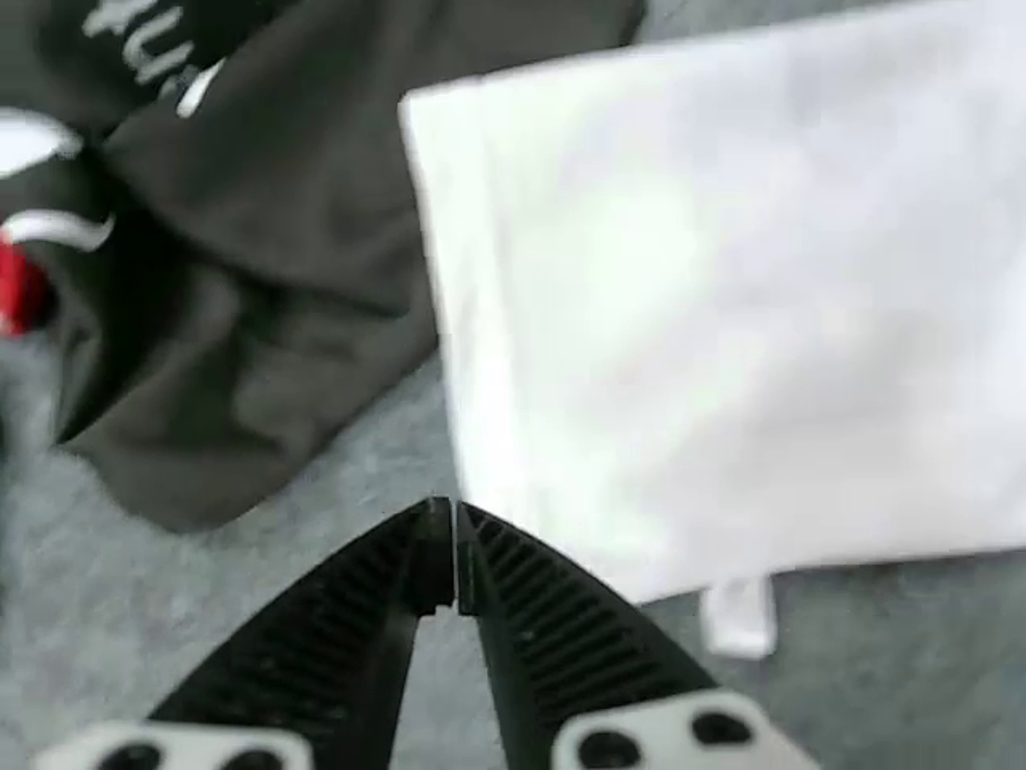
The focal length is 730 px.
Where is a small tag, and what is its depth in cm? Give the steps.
Position in the image: (738, 618)
Edges: (738, 579), (738, 656)
Size in pixels = 656 − 579 = 77 px
True size ≈ 2.0 cm
Distance from the camera = focal length × true size ÷ size in pixels = 730 × 2.0 ÷ 77 = 19.0 cm
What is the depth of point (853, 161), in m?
0.205
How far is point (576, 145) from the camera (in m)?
0.207
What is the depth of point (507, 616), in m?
0.099
